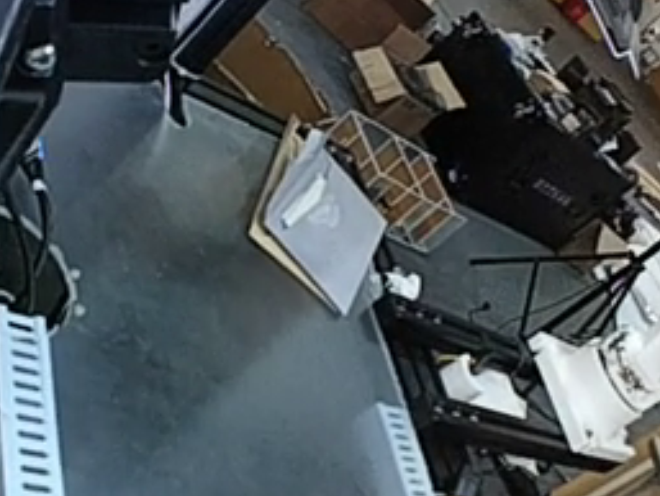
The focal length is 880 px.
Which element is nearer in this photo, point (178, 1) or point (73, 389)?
point (178, 1)

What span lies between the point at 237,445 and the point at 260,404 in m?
0.051

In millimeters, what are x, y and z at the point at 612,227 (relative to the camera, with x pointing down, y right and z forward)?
(-97, 1394, 4207)

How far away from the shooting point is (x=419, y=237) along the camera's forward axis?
3.046 meters

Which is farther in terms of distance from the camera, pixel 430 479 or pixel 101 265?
pixel 430 479

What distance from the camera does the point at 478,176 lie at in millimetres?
3624

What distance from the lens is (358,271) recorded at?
34.08 inches

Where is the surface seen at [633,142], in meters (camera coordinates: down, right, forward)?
(-0.479, 1.432, 3.977)

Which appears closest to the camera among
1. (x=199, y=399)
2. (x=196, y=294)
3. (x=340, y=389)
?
(x=199, y=399)

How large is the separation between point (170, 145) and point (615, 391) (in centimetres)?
57.4

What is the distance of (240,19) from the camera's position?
783 millimetres

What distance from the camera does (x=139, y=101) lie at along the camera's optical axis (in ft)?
2.540

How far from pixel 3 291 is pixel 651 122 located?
5238 millimetres

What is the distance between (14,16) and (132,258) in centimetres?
51.7

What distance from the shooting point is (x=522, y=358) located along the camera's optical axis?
101.1 centimetres

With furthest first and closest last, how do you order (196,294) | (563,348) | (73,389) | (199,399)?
(563,348) → (196,294) → (199,399) → (73,389)

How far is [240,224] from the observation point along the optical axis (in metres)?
0.771

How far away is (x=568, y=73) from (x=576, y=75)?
0.039 metres

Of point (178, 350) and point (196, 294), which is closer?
point (178, 350)

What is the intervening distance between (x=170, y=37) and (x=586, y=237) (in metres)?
4.188

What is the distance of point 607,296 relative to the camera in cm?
337.2

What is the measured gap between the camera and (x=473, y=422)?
822 mm

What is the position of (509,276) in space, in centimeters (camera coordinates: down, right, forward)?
(11.2, 72.9, 353.5)
